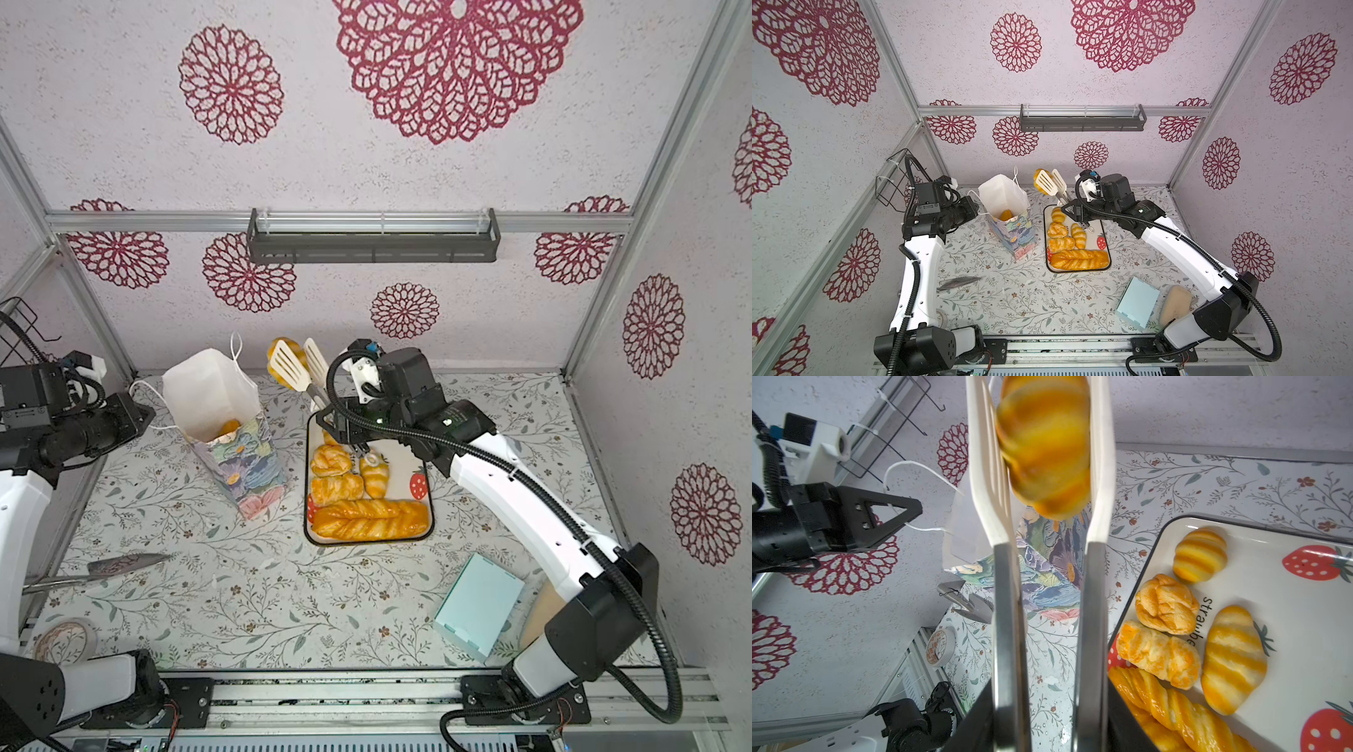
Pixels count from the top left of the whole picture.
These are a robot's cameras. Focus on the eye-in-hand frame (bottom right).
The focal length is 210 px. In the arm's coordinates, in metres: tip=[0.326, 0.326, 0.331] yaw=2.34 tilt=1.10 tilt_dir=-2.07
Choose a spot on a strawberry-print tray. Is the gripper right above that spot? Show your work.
Strawberry-print tray: at (1288, 636)
Spot straight below the gripper: (1147, 690)
Error right in the picture ≈ 0.179 m
Error up in the picture ≈ 0.053 m
Picture right, in the arm's axes = (cos(yaw), sin(yaw)) = (cos(2.34), sin(2.34)) = (-0.696, 0.718)
Picture up, in the arm's axes = (-sin(yaw), cos(yaw)) = (-0.718, -0.696)
Move = error right · picture right + error up · picture up = 0.179 · (-0.696, 0.718) + 0.053 · (-0.718, -0.696) = (-0.163, 0.092) m
Target = tip + move = (0.326, 0.326) + (-0.163, 0.092) = (0.163, 0.418) m
Distance to move = √((-0.163)² + 0.092²) = 0.187 m
Lined up (within 0.02 m)? 0.187 ≥ 0.02, so no
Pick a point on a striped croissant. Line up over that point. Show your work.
Striped croissant: at (1045, 447)
Spot straight below the gripper: (1147, 690)
Error right in the picture ≈ 0.025 m (measured in the arm's xy plane; from this camera angle, the point appears left of the landing spot)
Error up in the picture ≈ 0.083 m
Picture right, in the arm's axes = (cos(yaw), sin(yaw)) = (cos(2.34), sin(2.34)) = (-0.696, 0.718)
Picture up, in the arm's axes = (-sin(yaw), cos(yaw)) = (-0.718, -0.696)
Move = error right · picture right + error up · picture up = 0.025 · (-0.696, 0.718) + 0.083 · (-0.718, -0.696) = (-0.077, -0.040) m
Target = tip + move = (0.326, 0.326) + (-0.077, -0.040) = (0.249, 0.286) m
Distance to move = √((-0.077)² + (-0.040)²) = 0.087 m
Already lined up (within 0.02 m)? 0.087 ≥ 0.02, so no
